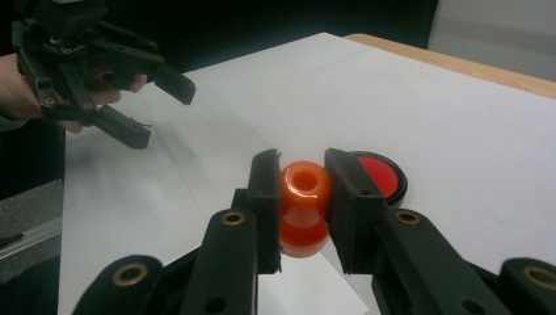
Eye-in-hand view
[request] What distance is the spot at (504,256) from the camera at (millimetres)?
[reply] 183 mm
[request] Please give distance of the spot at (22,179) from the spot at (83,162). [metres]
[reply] 1.186 m
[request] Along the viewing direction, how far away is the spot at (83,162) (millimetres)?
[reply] 316 mm
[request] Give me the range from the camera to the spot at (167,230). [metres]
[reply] 0.230 m
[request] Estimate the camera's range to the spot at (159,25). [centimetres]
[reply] 48.6 cm
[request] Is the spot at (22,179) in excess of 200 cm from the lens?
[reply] No
